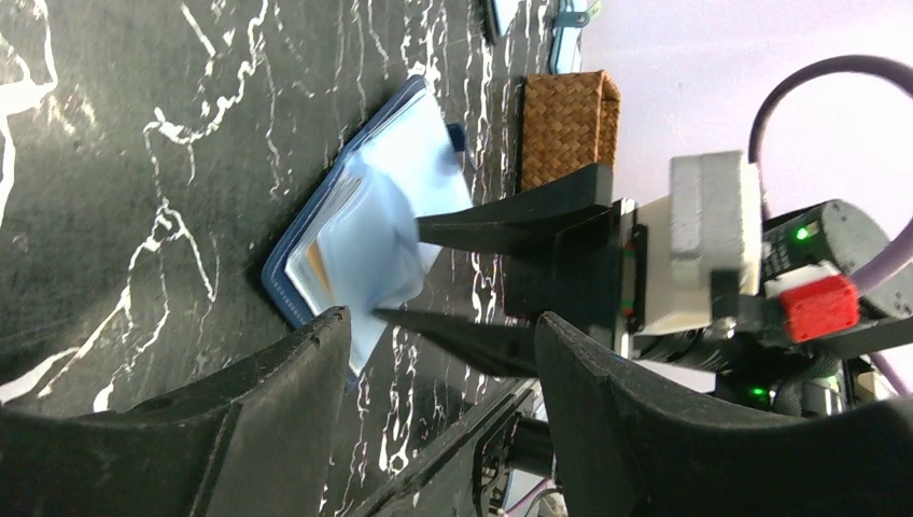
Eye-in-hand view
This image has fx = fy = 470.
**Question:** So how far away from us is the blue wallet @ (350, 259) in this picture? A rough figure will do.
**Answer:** Around 230 mm

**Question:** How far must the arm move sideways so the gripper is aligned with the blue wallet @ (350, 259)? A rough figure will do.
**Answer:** Left 46 mm

